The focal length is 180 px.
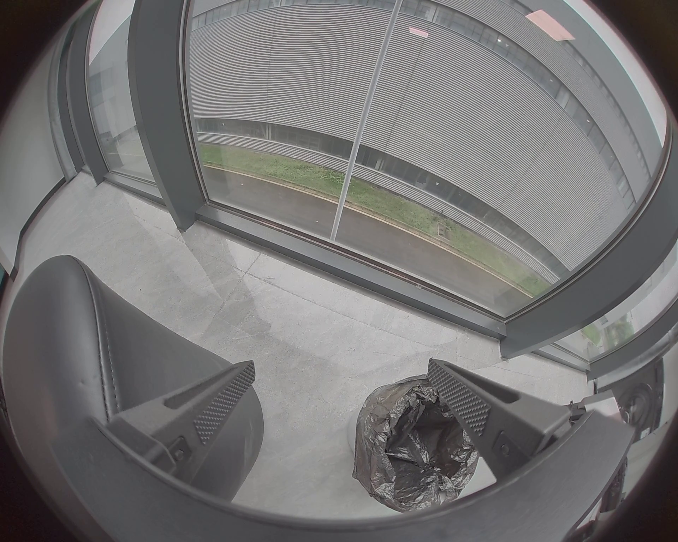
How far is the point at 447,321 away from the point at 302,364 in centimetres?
53.5

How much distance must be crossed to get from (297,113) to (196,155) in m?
0.456

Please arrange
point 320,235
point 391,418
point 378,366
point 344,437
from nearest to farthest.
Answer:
1. point 391,418
2. point 344,437
3. point 378,366
4. point 320,235

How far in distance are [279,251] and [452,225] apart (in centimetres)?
55.8

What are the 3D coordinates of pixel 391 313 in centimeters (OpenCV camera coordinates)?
(17.5, 13.8, 59.7)

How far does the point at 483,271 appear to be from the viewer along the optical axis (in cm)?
51.4

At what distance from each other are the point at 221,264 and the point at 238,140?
408 millimetres

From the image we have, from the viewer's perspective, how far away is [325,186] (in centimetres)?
48.7

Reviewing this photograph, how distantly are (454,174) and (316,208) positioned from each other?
0.396m

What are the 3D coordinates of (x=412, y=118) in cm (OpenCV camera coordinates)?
(15.3, -32.1, 29.5)

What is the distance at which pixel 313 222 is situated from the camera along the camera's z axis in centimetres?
60.1

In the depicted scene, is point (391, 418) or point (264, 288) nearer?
point (391, 418)

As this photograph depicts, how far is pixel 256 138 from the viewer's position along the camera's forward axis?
0.420m

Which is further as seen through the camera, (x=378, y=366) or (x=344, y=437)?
(x=378, y=366)

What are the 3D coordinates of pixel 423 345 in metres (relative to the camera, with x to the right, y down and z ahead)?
(0.279, 0.242, 0.555)

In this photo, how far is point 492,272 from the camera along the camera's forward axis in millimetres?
501

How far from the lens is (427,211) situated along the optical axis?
0.446 metres

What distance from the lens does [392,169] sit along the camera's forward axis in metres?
0.396

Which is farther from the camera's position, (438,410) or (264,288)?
(264,288)

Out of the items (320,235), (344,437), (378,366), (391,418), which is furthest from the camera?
(320,235)

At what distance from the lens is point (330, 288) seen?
1.988 ft

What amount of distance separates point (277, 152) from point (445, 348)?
2.697ft

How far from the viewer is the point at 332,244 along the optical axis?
642 millimetres
